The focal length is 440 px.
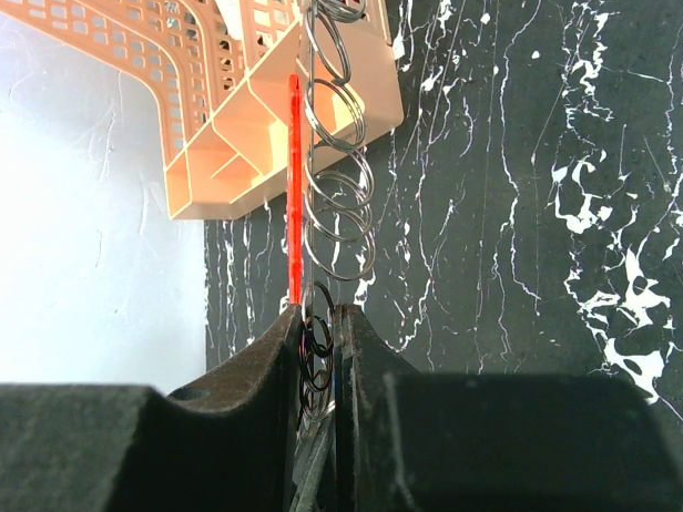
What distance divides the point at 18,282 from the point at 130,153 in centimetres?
23.0

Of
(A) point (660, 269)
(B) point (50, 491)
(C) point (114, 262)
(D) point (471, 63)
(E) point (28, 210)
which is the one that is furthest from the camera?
(C) point (114, 262)

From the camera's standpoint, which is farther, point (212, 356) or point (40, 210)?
point (212, 356)

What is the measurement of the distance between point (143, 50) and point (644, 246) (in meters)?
0.59

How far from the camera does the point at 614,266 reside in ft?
0.75

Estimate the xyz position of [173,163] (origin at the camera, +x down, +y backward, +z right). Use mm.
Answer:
(-109, -516, -198)

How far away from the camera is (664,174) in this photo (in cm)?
21.0

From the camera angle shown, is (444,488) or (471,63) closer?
(444,488)

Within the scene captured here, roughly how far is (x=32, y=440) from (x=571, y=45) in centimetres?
29.2

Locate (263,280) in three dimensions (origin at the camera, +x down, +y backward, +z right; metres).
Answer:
(0.031, -0.543, -0.097)

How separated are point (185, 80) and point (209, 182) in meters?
0.12

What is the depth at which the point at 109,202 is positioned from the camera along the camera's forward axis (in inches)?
24.85

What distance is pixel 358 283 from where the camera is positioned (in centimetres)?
39.8

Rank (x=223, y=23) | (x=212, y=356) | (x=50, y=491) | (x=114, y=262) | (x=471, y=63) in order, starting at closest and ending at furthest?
(x=50, y=491), (x=471, y=63), (x=223, y=23), (x=114, y=262), (x=212, y=356)

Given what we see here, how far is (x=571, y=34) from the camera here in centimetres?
24.2

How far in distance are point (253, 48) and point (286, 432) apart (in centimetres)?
35.6

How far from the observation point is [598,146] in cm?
23.4

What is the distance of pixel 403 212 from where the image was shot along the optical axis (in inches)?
13.78

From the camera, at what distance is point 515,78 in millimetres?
270

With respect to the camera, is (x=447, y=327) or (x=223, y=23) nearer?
(x=447, y=327)

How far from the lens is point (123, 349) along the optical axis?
0.66 metres

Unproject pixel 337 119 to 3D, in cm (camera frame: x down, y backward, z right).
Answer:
(-12.6, -40.4, -0.4)

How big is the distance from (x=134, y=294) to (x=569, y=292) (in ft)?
2.00
